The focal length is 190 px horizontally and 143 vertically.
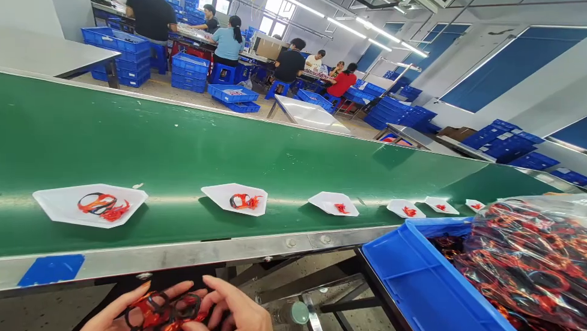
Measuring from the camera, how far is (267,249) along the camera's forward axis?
0.33 meters

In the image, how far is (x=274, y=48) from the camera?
2.56 meters

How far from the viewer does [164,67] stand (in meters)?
2.22

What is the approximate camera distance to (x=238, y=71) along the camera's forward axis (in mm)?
2897

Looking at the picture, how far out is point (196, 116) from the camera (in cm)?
56.8

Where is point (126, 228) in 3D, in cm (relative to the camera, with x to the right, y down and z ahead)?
(-26.1, 13.0, 27.0)

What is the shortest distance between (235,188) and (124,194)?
177 millimetres

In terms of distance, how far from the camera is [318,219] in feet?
1.40

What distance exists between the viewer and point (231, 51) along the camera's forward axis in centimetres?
217.5

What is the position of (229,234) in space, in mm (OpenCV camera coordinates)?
(-112, 157, 320)

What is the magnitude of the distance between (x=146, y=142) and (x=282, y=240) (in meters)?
0.41

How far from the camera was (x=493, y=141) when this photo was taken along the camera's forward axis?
244.03 inches

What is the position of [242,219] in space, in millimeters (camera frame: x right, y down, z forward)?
(-96, 132, 345)

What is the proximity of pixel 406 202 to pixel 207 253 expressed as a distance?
0.58 meters

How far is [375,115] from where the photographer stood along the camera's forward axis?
166.36 inches
